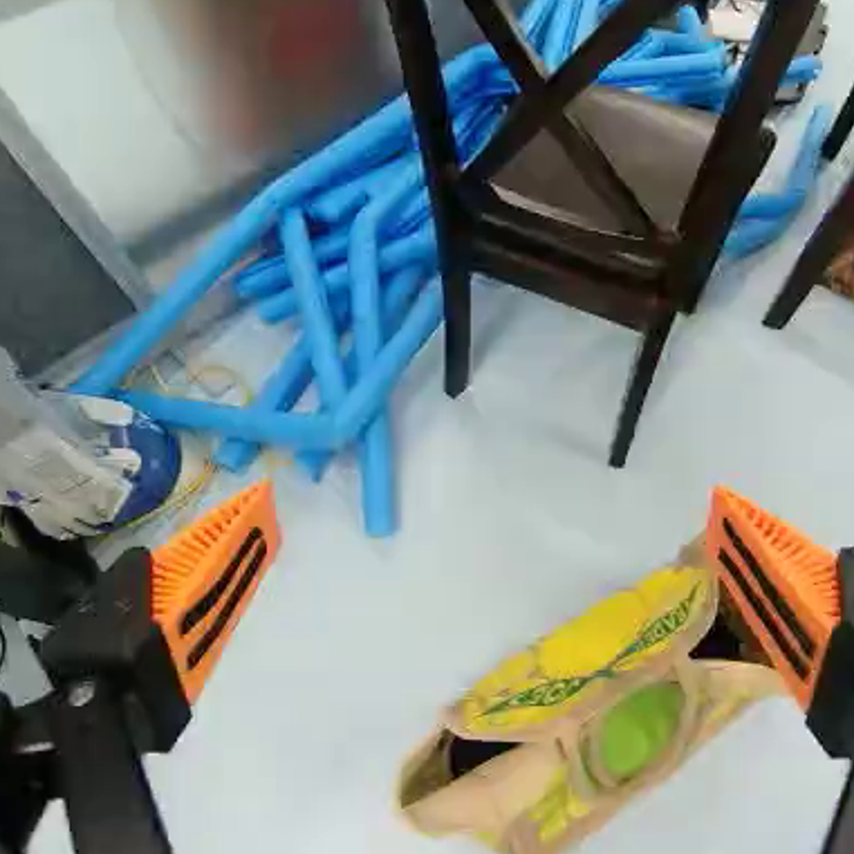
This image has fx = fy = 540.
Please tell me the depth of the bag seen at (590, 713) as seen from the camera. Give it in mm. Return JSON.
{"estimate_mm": 547}
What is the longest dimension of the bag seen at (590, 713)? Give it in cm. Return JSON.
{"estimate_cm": 34.1}
